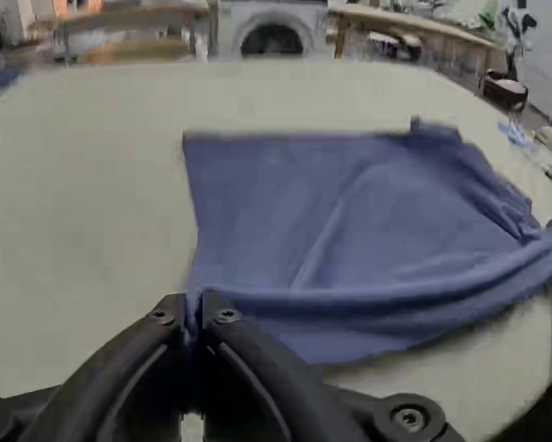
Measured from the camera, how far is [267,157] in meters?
0.456

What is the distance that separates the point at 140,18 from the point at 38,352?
1512mm

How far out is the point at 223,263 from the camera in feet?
0.999

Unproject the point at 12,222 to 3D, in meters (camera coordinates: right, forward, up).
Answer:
(-0.320, 0.273, -0.018)

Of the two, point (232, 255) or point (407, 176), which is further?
point (407, 176)

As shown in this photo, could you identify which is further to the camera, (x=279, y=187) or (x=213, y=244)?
(x=279, y=187)

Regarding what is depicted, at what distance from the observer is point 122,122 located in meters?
0.498

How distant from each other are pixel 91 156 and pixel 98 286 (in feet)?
0.825

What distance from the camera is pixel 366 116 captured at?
665 mm

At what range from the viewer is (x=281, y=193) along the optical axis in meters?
0.400

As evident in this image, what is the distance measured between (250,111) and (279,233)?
34.9 centimetres

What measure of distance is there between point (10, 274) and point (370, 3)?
746.7cm

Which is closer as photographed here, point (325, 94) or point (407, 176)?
point (407, 176)

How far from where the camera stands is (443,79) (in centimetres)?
112.5

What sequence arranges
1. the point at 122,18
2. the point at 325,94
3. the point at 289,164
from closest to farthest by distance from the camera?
the point at 289,164 < the point at 325,94 < the point at 122,18

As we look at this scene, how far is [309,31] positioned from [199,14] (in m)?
0.584

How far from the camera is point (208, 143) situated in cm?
46.4

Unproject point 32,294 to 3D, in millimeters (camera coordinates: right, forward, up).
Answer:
(-229, 224, -86)

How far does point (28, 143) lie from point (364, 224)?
565 mm

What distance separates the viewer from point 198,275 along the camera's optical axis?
0.946ft

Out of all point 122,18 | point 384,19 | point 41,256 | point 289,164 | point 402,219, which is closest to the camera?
point 41,256

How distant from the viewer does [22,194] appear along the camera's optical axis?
1.015ft

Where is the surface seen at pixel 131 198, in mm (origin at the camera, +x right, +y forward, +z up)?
(-183, 351, 25)
